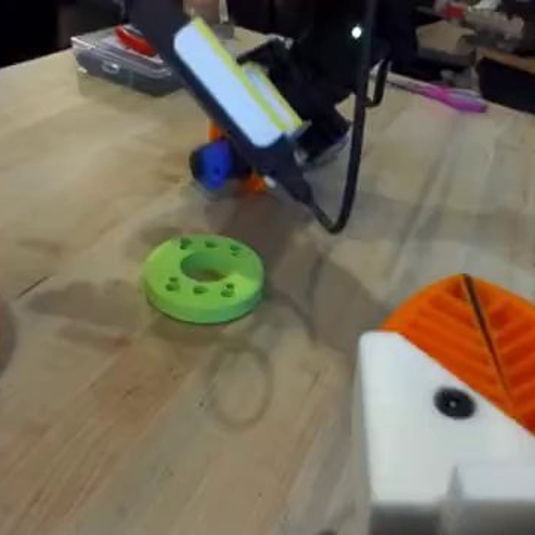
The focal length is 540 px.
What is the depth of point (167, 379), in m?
0.34
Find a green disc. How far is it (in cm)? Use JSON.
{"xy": [204, 269], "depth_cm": 42.5}
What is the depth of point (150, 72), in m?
0.67
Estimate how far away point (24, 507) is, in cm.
26.4
